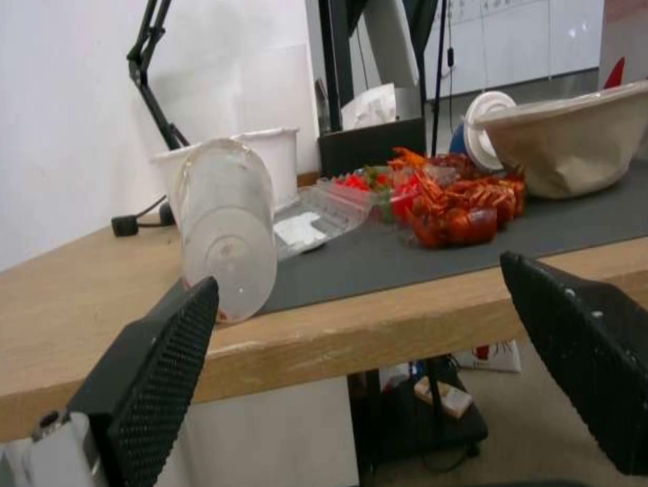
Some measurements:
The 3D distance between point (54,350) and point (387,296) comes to 8.6 inches.
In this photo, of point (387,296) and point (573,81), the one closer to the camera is point (387,296).
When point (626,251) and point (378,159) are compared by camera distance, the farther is point (378,159).
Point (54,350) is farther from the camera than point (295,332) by 1.4 inches.
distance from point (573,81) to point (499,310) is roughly 136.6 inches
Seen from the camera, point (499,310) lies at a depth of 7.2 inches.
